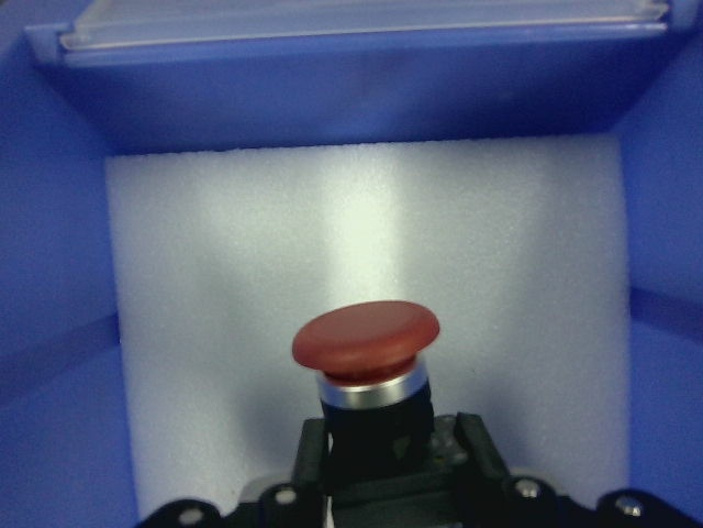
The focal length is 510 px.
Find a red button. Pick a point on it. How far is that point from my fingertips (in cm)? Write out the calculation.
Where the fingertips would meet: at (391, 448), depth ≈ 16.0 cm
Red button: at (369, 341), depth ≈ 13.7 cm
Forward = object depth − fingertip depth = 13.7 − 16.0 = -2.3 cm
Right of the fingertips ≈ -0.8 cm
Down from the fingertips ≈ -3.7 cm
Distance = √(forward² + right² + down²) = √((-2.3)² + (-0.8)² + (-3.7)²) = 4.4 cm
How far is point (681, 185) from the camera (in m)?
0.148
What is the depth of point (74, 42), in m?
0.135
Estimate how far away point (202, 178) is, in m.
0.180
